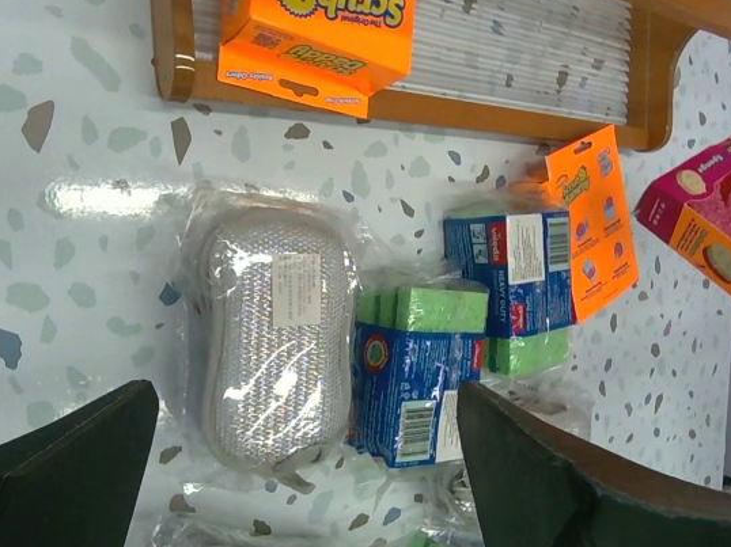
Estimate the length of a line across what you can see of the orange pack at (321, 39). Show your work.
Real span ≈ 10.7 cm
Endpoints: (223, 33), (410, 45)
Span in pixels = √((410 − 223)² + (45 − 33)²) = 187 px
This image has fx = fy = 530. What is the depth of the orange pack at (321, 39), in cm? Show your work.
Depth = focal length × real span ÷ span in pixels = 530 × 10.7 ÷ 187 = 30.3 cm
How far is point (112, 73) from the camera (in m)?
0.288
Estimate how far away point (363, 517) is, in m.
0.406
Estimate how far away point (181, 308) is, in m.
0.319
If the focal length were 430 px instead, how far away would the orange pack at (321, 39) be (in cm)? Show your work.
Depth = focal length × real span ÷ span in pixels = 430 × 10.7 ÷ 187 = 24.6 cm
